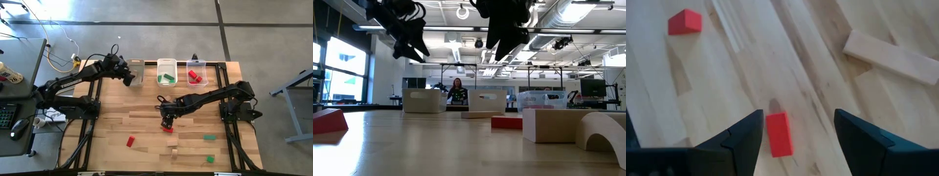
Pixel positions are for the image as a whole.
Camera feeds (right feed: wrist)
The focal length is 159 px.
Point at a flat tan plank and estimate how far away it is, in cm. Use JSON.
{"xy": [892, 58], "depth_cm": 21.0}
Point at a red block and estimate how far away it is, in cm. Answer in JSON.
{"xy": [778, 133], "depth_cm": 22.7}
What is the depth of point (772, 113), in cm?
24.1
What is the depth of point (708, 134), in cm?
25.6
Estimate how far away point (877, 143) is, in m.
0.06
